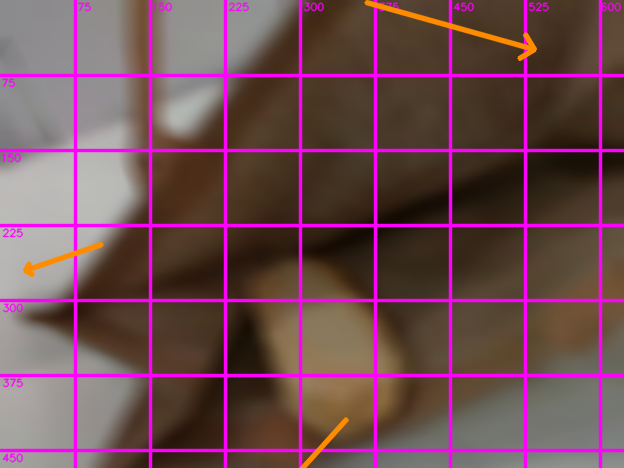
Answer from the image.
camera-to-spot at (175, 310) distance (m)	0.34
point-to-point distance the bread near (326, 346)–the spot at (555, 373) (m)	0.12
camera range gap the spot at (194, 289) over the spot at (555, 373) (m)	0.05
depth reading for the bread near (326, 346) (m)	0.31
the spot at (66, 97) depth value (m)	0.80
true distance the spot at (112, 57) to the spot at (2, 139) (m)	0.18
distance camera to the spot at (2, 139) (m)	0.79
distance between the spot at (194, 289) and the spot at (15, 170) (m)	0.49
